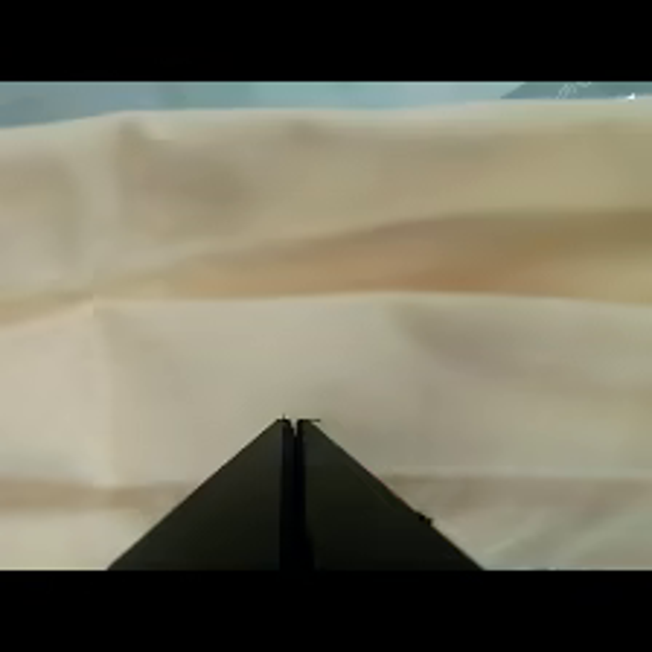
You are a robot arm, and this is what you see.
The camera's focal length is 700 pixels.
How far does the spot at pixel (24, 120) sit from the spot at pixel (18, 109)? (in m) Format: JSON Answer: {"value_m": 0.003}
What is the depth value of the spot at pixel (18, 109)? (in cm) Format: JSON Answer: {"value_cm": 19.6}
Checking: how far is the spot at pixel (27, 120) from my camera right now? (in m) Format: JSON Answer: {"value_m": 0.198}
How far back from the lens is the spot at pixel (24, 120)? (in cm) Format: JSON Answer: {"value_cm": 19.7}
